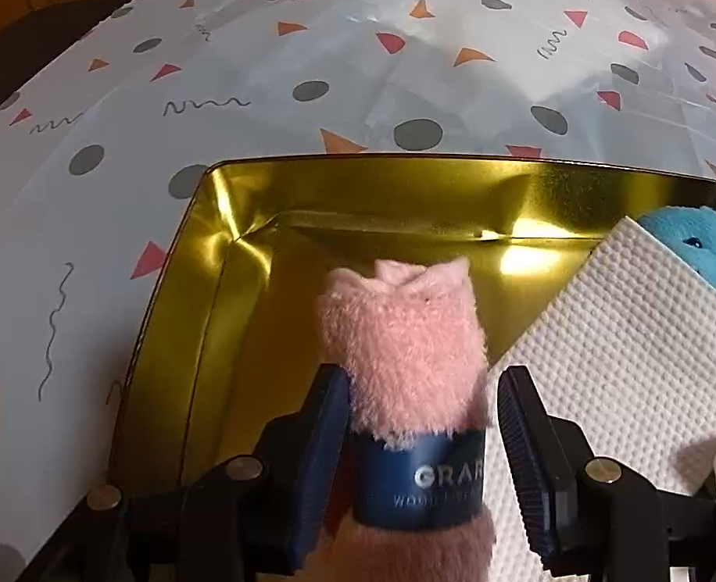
The estimated depth of the pink fleece roll at (405, 369) from the camera is 117 mm.
The estimated depth of the surface at (378, 455) from the camera is 118 mm.
The estimated depth of the surface at (259, 518) from the camera is 72 mm.
The estimated depth of the surface at (467, 158) from the camera is 215 mm.
